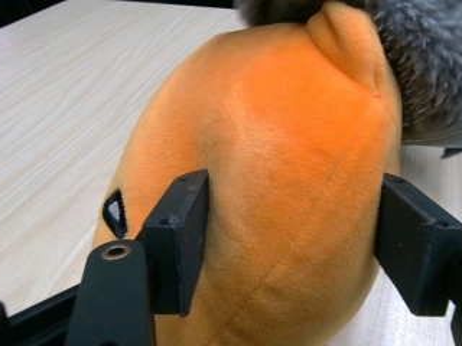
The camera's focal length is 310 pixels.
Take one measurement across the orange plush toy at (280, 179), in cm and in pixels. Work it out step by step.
Real size ≈ 8.5 cm
Opposite edges: (128, 146), (379, 201)
Size in the image = √((379 − 128)² + (201 − 146)²) = 257 px
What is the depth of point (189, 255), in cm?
7.7
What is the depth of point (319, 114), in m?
0.09
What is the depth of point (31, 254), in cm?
18.4
